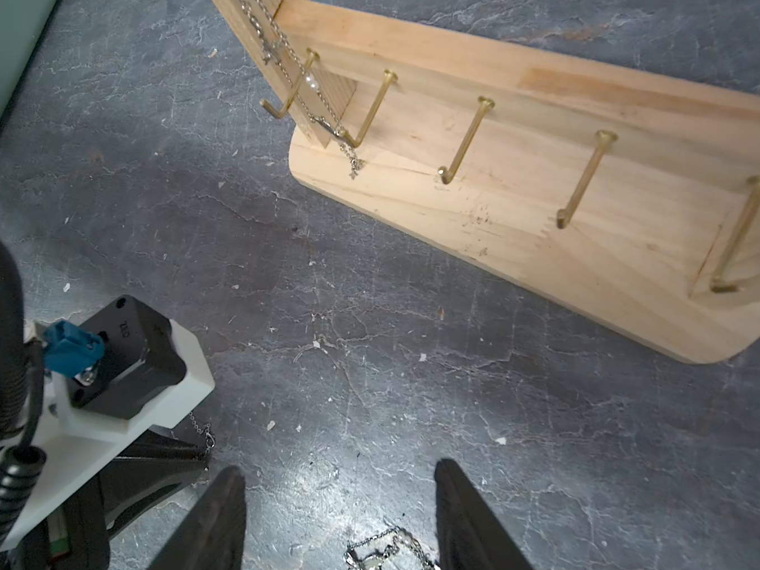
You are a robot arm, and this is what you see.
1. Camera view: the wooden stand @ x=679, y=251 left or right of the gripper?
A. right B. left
A.
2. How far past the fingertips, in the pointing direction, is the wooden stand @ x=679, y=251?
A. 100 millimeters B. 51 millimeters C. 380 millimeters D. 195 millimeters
A.
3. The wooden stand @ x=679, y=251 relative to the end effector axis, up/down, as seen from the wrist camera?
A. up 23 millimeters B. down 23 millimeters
A.
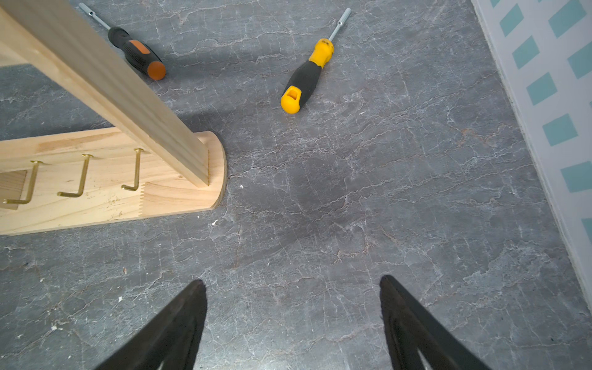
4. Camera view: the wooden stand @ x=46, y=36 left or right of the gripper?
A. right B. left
B.
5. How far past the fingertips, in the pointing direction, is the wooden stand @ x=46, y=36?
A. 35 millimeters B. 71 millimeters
A.
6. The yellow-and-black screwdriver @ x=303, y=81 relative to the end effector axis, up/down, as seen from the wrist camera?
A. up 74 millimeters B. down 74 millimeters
A.
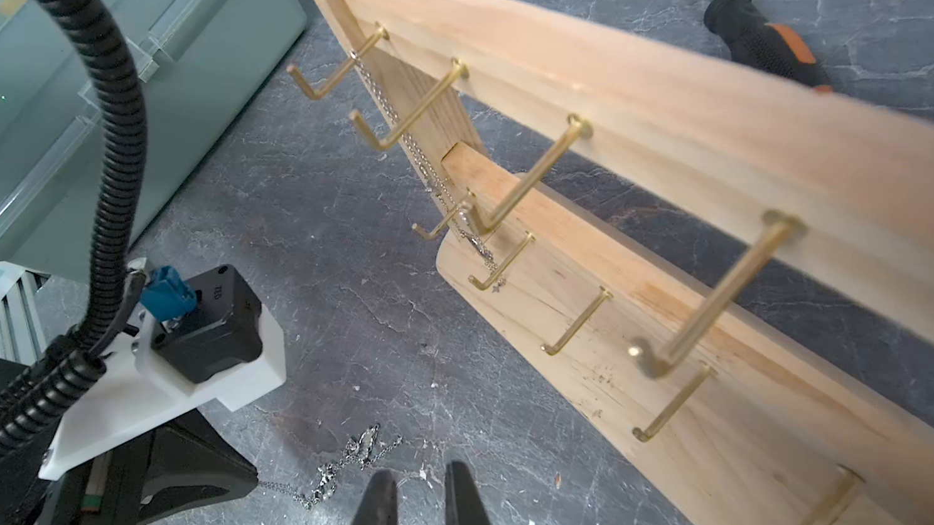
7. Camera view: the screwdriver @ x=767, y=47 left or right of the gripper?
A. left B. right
B.
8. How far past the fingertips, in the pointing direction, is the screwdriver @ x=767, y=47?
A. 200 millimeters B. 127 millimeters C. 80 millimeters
A.
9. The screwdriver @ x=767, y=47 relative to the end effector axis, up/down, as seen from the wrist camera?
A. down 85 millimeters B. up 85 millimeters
B.
